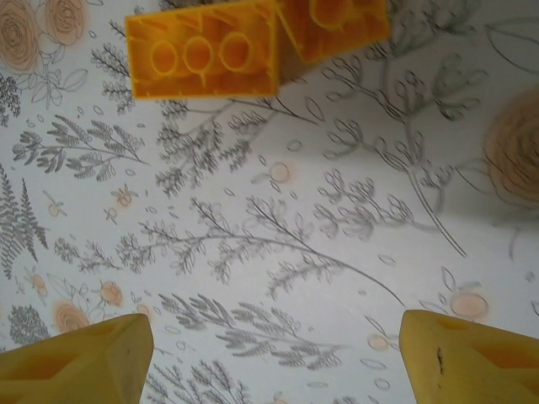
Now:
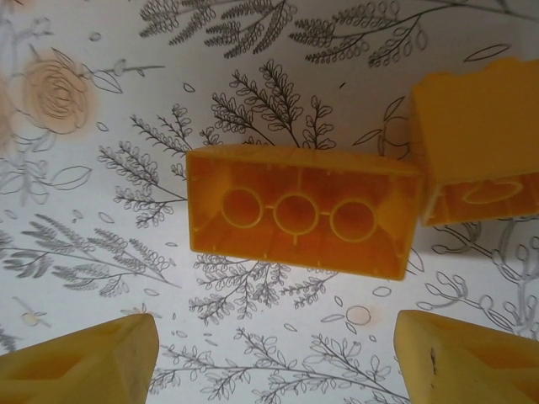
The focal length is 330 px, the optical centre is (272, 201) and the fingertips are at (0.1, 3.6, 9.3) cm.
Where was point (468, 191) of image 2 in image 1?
[310, 7]
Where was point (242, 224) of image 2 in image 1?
[165, 71]
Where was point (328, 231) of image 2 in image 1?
[220, 64]
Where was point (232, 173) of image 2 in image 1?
[155, 31]
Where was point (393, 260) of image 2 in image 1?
[266, 79]
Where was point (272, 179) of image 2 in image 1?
[180, 30]
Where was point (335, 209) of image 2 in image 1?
[223, 45]
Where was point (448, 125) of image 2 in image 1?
out of view
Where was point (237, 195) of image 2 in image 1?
[160, 49]
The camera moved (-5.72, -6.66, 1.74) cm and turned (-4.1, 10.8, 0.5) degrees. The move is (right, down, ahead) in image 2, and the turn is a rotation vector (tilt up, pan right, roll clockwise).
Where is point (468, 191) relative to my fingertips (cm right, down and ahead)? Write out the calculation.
Match in image 1: (310, 7)
Lens distortion: small
Corrected for the turn = (310, 7) rotated by (4.1, -10.8, -0.5) degrees = (246, -26)
Shift in x = 246 - 468 = -222 px
Pixels from centre = 246 - 272 = -26 px
Depth = (focal length × move right - pixels from centre × move ahead) / shift = (330 × (-5.72) - (-26) × 1.74) / (-222) = (-1887.6 - (-45.24)) / (-222) = -1842.36 / (-222) = 8.3 cm
Right of the camera = (x - centre x) × depth / focal length = (468 - 272) × 8.3 / 330 = 4.9 cm
Down from the camera = (y - centre y) × depth / focal length = (191 - 201) × 8.3 / 330 = -0.3 cm
Offset = (right, down, depth) - fingertips = (4.9, -0.3, 8.3) - (0.1, 3.6, 9.3) = (4.8, -3.9, -1.0) cm
Between the fingers? no
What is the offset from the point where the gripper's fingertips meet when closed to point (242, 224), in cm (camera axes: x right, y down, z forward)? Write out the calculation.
Match in image 1: (165, 71)
Lens distortion: small
Corrected for the turn = (165, 71) rotated by (4.1, -10.8, -0.5) degrees = (84, 31)
Shift in y = 31 - 224 = -193 px
Pixels from centre = 31 - 201 = -170 px
Depth = (focal length × move down - pixels from centre × move ahead) / shift = (330 × (-6.66) - (-170) × 1.74) / (-193) = (-2197.8 - (-295.8)) / (-193) = -1902 / (-193) = 9.9 cm
Right of the camera = (x - centre x) × depth / focal length = (242 - 272) × 9.9 / 330 = -0.9 cm
Down from the camera = (y - centre y) × depth / focal length = (224 - 201) × 9.9 / 330 = 0.7 cm
Offset = (right, down, depth) - fingertips = (-0.9, 0.7, 9.9) - (0.1, 3.6, 9.3) = (-1.0, -2.9, 0.6) cm
Between the fingers? no
